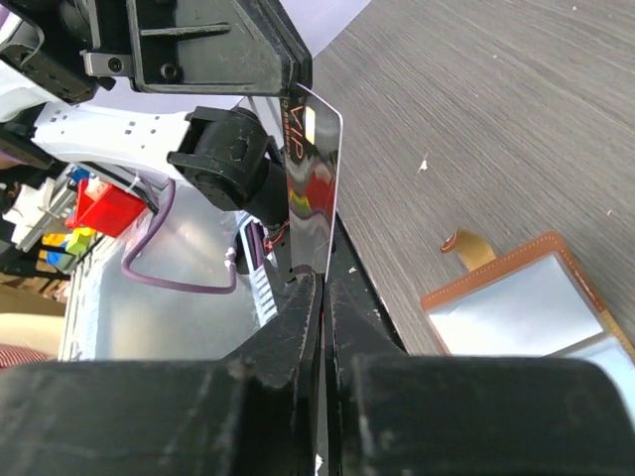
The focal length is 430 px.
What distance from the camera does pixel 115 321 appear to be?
0.683 m

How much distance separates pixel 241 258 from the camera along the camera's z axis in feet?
1.750

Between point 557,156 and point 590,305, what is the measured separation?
0.129m

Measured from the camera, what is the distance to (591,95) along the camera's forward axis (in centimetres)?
32.5

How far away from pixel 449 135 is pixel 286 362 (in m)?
0.371

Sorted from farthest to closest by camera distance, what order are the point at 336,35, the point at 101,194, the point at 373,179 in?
1. the point at 101,194
2. the point at 336,35
3. the point at 373,179

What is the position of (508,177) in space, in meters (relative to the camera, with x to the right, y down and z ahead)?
(0.155, -0.050, 0.342)

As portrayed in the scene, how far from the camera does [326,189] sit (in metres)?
0.141

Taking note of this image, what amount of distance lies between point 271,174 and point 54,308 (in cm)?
279.1

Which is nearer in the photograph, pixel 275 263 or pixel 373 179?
pixel 373 179

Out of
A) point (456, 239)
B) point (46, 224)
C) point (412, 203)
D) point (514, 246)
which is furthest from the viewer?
point (46, 224)

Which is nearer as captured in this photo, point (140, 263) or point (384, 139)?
point (384, 139)

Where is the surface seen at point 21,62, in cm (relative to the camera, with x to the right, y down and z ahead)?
(-20.0, -11.9, 29.4)

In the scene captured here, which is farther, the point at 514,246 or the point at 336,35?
the point at 336,35

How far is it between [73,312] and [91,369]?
906 mm

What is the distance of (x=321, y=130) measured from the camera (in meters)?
0.137

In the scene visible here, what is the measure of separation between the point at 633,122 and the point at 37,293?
133.38 inches

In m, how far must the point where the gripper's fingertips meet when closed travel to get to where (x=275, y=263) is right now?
0.334

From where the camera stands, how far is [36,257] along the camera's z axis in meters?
1.585

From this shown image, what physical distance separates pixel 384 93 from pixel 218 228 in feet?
0.935

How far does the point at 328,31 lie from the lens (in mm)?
658

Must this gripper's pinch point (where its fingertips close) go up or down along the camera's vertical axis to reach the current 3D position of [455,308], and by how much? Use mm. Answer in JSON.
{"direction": "down", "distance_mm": 29}

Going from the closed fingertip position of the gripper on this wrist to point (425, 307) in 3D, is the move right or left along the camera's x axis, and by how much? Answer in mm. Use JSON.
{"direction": "right", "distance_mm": 76}

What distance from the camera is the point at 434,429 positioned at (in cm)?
3.0

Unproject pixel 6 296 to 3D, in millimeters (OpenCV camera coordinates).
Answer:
(-1858, 347, 2591)

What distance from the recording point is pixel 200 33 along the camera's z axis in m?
0.167

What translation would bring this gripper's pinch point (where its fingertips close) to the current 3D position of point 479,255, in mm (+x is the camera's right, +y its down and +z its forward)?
(113, -5, 148)
